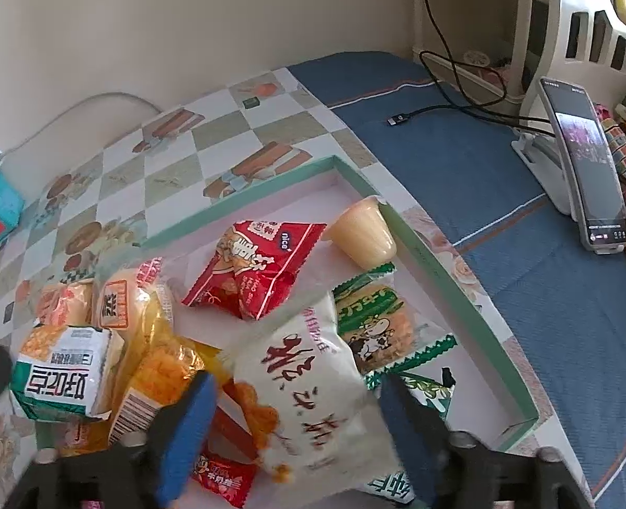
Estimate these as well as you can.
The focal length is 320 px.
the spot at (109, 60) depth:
32.1 centimetres
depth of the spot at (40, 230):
31.4 centimetres
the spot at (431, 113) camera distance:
33.2 centimetres
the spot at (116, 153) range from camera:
37.2 centimetres
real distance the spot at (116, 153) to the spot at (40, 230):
15.1 centimetres
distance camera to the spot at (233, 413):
14.4 centimetres
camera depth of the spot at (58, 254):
27.7 centimetres
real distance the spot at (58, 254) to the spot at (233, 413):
29.0 centimetres
